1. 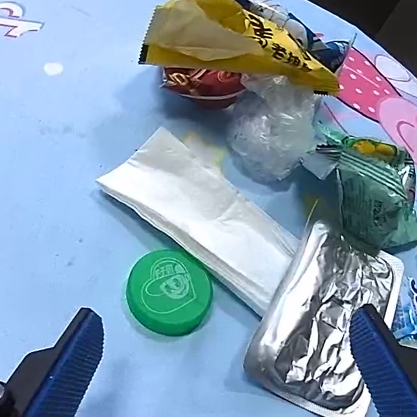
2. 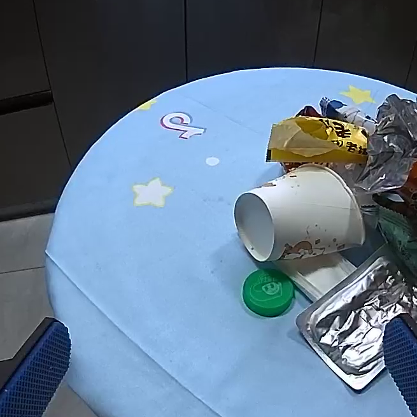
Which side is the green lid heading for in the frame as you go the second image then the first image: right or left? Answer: left
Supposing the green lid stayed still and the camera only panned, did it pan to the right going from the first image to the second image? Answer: no
